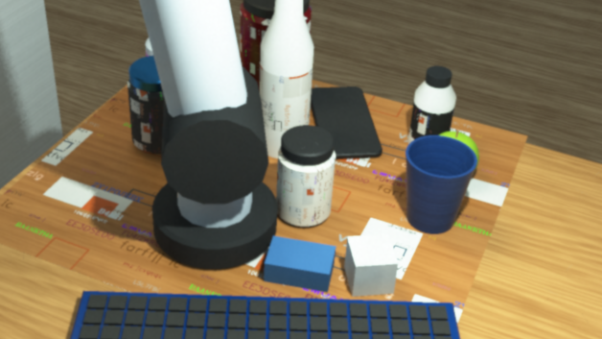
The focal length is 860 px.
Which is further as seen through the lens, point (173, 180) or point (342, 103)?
point (342, 103)

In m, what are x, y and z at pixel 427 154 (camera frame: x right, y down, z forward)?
(0.137, -0.017, 0.944)

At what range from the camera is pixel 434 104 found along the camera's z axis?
1011 millimetres

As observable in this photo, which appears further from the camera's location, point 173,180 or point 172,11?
point 173,180

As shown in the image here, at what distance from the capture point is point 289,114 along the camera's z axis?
3.268 ft

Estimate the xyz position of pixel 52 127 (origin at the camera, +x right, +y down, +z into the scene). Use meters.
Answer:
(-0.417, -0.071, 1.440)

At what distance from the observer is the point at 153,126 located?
0.999 m

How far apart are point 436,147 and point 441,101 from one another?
0.296 ft

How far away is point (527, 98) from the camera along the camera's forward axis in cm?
281.8

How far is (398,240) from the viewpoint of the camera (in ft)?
3.049

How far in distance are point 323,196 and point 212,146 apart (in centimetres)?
16.7

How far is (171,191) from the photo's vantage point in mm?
921

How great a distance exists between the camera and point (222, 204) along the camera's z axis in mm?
861

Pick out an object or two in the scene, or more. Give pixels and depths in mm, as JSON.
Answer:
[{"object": "phone", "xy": [346, 121], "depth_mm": 1089}, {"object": "bottle", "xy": [432, 105], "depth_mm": 1012}, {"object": "cube", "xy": [370, 265], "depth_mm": 837}, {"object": "jar", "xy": [305, 175], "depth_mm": 889}]

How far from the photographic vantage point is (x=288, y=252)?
870mm

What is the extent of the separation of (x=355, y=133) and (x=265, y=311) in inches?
12.78

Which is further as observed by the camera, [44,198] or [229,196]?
[44,198]

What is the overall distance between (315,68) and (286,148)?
204.6cm
